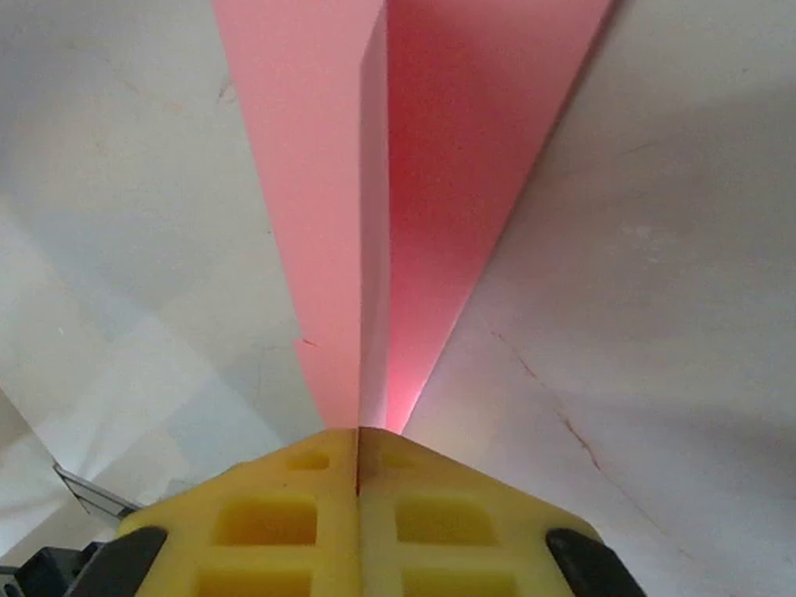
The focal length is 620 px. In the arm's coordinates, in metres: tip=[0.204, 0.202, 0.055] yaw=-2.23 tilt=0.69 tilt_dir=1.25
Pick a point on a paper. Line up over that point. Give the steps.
Paper: at (405, 68)
Where the gripper would land: (500, 294)
Error right in the image ≈ -0.022 m
Error up in the image ≈ 0.042 m
Image right, in the arm's axes = (cos(yaw), sin(yaw)) = (cos(-2.23), sin(-2.23)) = (-0.612, -0.790)
Image up, in the arm's axes = (-sin(yaw), cos(yaw)) = (0.790, -0.612)
Move = error right · image right + error up · image up = -0.022 · (-0.612, -0.790) + 0.042 · (0.790, -0.612) = (0.047, -0.008) m
Goal = tip + move = (0.204, 0.202) + (0.047, -0.008) = (0.251, 0.194) m
Length of the move = √(0.047² + (-0.008)²) = 0.048 m
Already lined up (within 0.02 m)? 0.048 ≥ 0.02, so no
